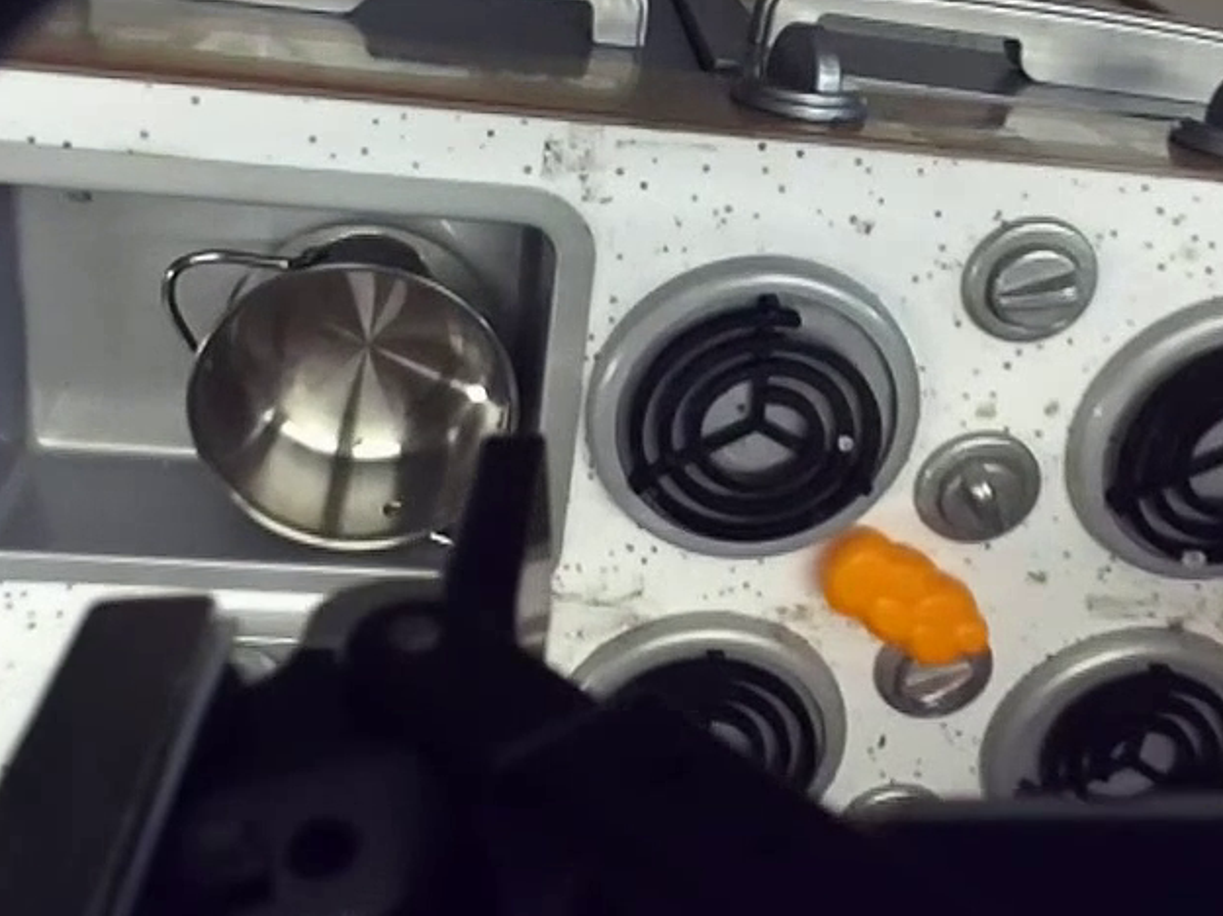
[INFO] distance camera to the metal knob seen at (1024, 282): 562 mm.
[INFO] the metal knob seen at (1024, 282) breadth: 52 mm.
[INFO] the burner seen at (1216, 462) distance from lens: 603 mm.
